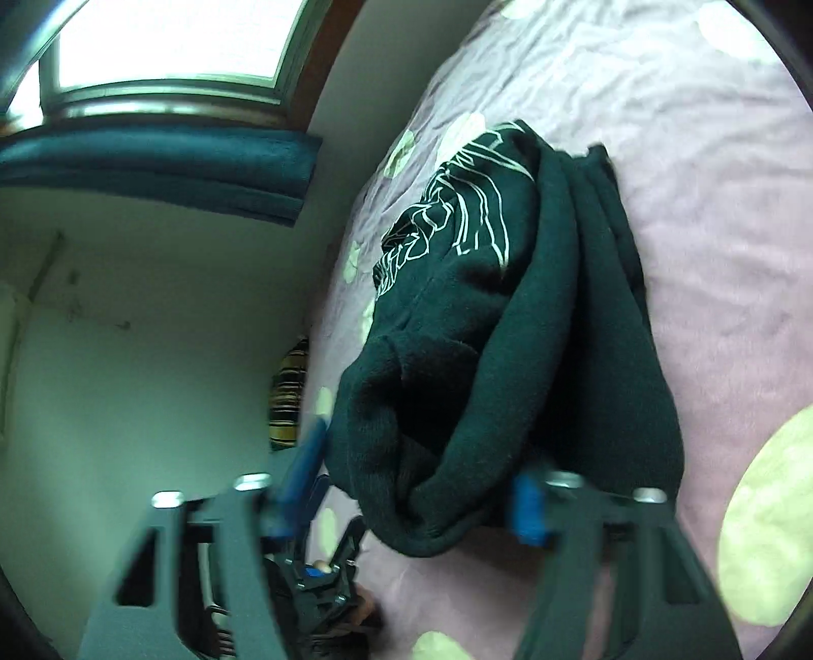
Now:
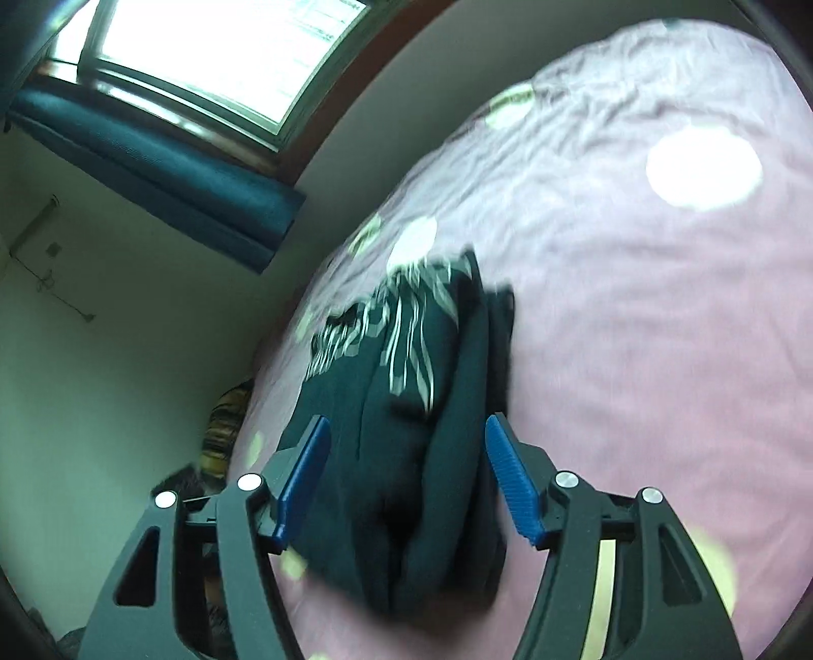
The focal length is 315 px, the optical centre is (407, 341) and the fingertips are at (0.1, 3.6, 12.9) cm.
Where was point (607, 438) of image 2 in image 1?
[771, 296]
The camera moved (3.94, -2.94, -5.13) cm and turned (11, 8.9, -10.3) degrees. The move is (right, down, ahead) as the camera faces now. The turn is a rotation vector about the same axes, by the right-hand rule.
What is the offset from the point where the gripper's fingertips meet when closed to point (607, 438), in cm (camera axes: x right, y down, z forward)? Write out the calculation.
Match in image 1: (771, 296)
Lens distortion: too large to triangulate
Depth ~ 13.8 cm
Right of the camera ~ 10.7 cm
Down from the camera ~ 5.2 cm
Offset = (right, down, depth) - fingertips = (10.7, 5.2, 13.8) - (0.1, 3.6, 12.9) = (10.6, 1.6, 0.9) cm
Is that point where the fingertips would close? no
